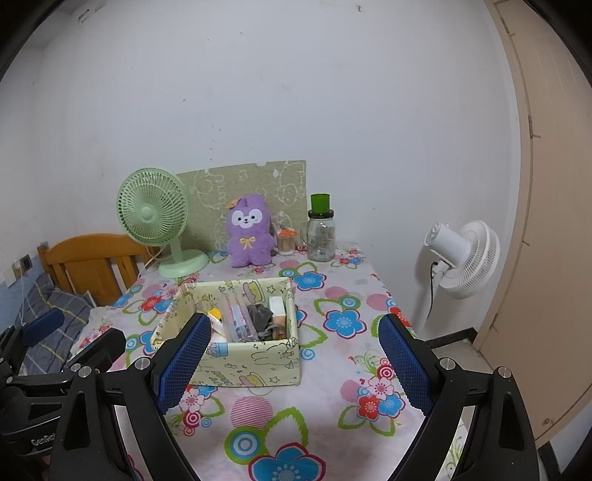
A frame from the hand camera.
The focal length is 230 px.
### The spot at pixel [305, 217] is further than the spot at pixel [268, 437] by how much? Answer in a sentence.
The front-to-back separation from the spot at pixel [268, 437] back to the spot at pixel [305, 217] is 534 mm.

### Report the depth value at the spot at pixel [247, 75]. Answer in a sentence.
Looking through the camera, the spot at pixel [247, 75] is about 543 mm away.

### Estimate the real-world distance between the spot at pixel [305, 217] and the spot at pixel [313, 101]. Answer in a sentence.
The actual distance between the spot at pixel [305, 217] and the spot at pixel [313, 101] is close to 388 mm.

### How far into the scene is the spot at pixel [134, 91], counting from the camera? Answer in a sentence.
The spot at pixel [134, 91] has a depth from the camera of 508 mm.

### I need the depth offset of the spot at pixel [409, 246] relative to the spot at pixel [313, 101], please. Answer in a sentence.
Taking the spot at pixel [313, 101] as the reference, the spot at pixel [409, 246] is farther away by 207 mm.

